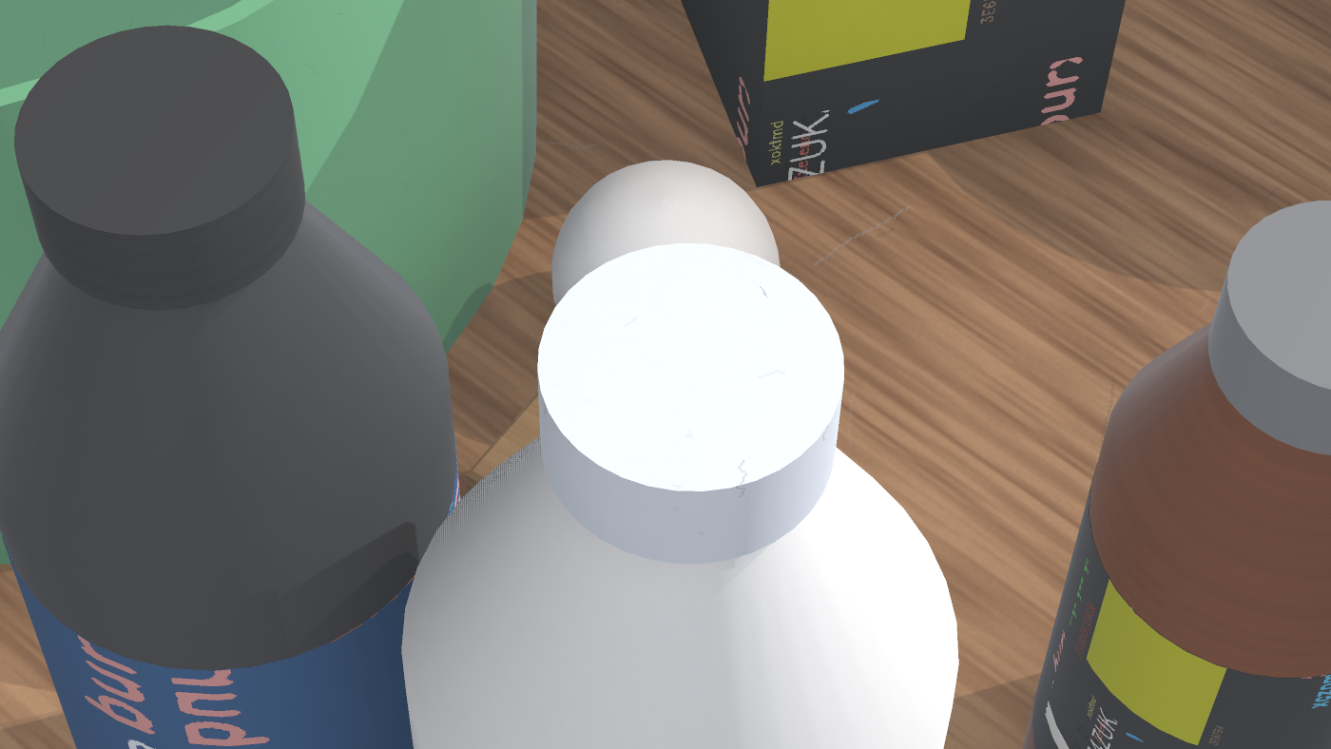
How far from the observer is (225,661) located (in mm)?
321

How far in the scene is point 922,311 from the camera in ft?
1.58

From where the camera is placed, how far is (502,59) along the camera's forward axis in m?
0.44

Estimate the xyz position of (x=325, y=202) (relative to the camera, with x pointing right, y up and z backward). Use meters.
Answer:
(-0.053, 0.027, -0.408)

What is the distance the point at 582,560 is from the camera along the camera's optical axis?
0.882 ft

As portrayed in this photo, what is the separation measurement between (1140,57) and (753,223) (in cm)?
11.0

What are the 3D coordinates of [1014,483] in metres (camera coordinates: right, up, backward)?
(0.061, -0.019, -0.459)

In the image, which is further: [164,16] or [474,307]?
[164,16]

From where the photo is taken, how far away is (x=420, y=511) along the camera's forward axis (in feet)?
1.06

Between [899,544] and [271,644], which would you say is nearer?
[899,544]

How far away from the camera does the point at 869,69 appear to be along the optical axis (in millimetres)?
478

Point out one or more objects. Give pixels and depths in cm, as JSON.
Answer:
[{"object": "bottle", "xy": [210, 415], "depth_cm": 29.8}]

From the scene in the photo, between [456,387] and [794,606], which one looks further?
[456,387]

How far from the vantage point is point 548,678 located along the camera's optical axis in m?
0.28

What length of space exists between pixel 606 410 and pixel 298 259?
0.06 meters

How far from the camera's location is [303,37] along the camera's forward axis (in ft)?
1.23

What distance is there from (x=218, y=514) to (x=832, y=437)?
3.23 inches

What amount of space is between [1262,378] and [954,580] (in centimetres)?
13.4
